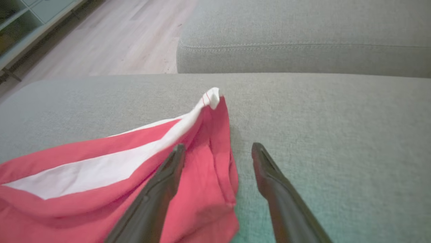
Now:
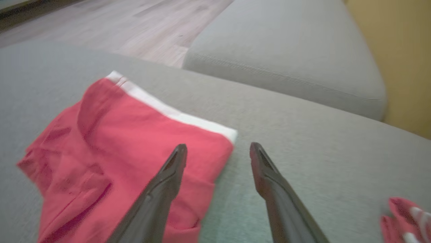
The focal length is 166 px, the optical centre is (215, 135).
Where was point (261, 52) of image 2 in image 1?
[265, 20]
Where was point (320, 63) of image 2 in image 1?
[353, 11]
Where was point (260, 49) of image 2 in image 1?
[262, 16]
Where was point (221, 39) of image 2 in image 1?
[211, 19]
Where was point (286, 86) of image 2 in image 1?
[310, 57]
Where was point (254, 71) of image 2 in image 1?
[260, 48]
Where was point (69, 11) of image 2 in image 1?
[74, 35]
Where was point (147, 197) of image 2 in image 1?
on the gripper
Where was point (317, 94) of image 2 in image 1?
[357, 57]
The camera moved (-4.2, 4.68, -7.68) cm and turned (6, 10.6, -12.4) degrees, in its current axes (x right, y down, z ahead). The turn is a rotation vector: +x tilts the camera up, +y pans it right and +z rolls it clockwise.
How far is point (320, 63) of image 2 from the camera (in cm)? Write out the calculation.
In image 1: (353, 11)
Lens distortion: too large to triangulate
Depth by eye ~ 39.7 cm
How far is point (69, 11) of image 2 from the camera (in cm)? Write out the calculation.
In image 1: (74, 35)
Lens distortion: too large to triangulate
Depth by eye ~ 147.4 cm
